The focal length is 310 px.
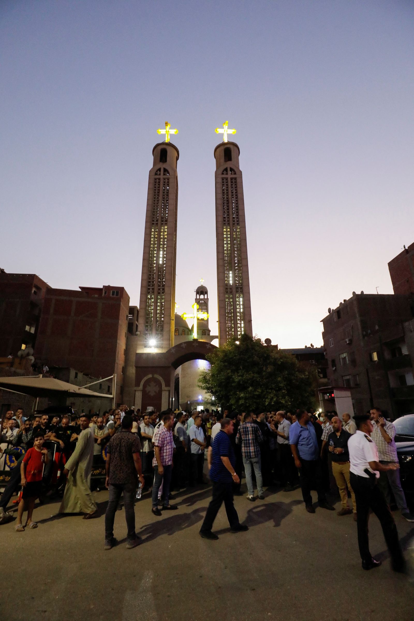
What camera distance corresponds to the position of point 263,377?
24.1 metres

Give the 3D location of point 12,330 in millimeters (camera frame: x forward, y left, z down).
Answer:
(41938, 26675, 2790)

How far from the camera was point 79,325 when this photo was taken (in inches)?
1655

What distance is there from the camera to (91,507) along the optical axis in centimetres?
643

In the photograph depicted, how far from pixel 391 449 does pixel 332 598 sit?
3.49 m

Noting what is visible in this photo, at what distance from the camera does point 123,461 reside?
506cm

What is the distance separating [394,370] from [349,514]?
104 ft

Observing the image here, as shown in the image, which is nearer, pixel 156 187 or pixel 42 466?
pixel 42 466

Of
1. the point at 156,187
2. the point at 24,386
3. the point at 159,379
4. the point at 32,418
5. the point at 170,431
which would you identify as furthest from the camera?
the point at 156,187

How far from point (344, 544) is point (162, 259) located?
56.7 metres

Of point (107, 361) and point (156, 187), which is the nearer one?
point (107, 361)

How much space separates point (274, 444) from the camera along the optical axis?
939 cm

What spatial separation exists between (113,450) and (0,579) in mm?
1956

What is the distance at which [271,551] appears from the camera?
4.47 metres

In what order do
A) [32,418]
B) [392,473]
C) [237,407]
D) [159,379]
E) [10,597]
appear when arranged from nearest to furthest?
[10,597] < [392,473] < [32,418] < [237,407] < [159,379]

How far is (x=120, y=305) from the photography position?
145 ft

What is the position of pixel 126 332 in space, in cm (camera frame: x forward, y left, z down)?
(4712, 1240, 341)

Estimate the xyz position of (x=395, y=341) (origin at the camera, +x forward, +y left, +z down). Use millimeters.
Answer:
(33031, -20394, 3373)

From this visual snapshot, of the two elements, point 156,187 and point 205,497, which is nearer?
point 205,497

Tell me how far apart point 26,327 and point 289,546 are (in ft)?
156

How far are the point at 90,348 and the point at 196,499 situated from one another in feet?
120

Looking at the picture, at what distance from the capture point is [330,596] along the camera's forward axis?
335 centimetres

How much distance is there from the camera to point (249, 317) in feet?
175
